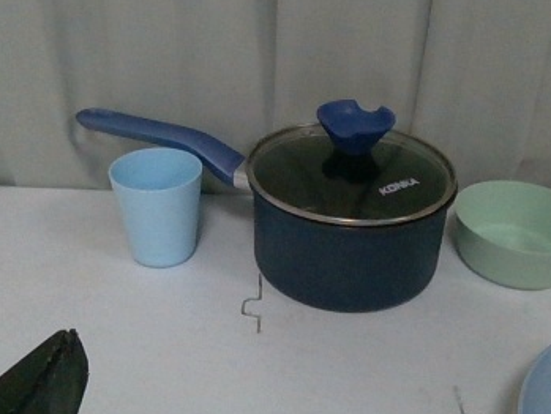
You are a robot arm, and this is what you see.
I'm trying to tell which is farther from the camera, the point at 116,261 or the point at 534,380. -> My answer is the point at 116,261.
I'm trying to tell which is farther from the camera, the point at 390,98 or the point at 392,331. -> My answer is the point at 390,98.
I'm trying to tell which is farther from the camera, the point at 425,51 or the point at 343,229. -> My answer is the point at 425,51.
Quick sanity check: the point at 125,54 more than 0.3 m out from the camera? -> Yep
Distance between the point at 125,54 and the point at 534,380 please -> Straight line: 0.407 m.
